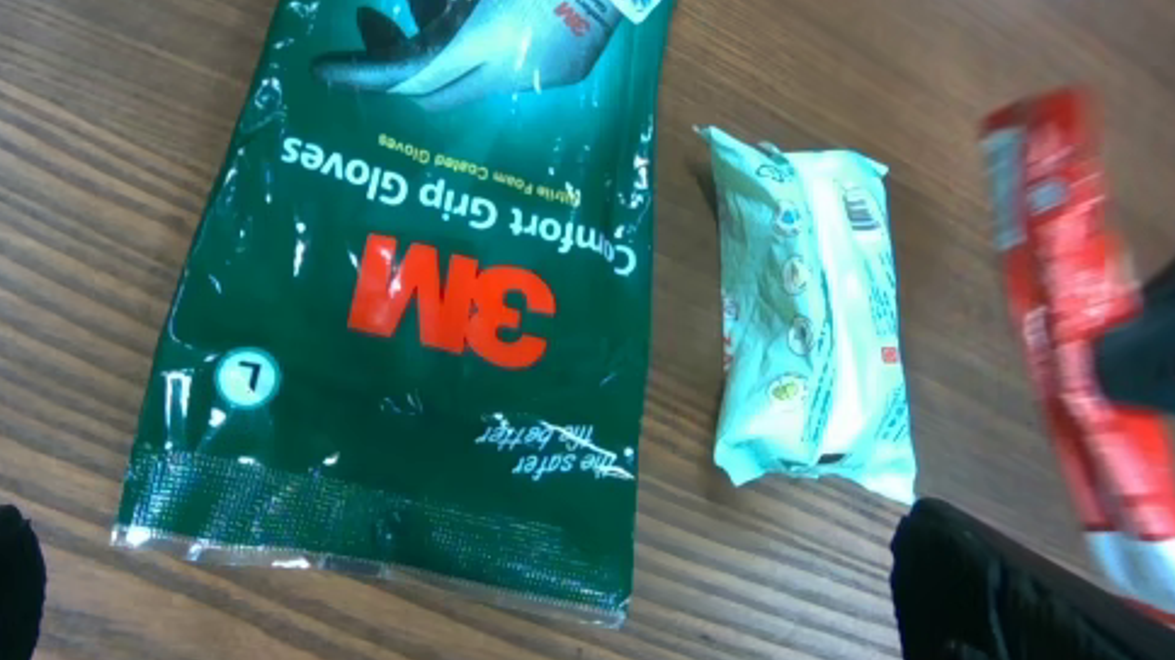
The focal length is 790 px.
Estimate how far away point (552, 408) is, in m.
0.228
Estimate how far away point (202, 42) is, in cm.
23.2
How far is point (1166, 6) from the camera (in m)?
0.458
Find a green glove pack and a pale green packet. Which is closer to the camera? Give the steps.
Green glove pack: at (389, 428), depth ≈ 21.2 cm
Pale green packet: at (814, 406), depth ≈ 24.3 cm
Compare the depths: 21.2 < 24.3
Closer to the camera: green glove pack
